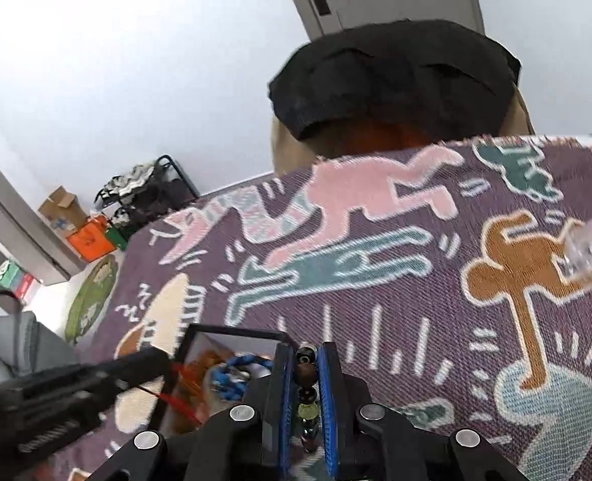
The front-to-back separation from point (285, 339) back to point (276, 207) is 0.21 m.
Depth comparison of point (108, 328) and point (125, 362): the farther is point (108, 328).
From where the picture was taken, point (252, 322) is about 0.31 m away.
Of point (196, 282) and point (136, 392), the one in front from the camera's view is point (136, 392).
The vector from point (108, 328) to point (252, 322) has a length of 0.25 m.
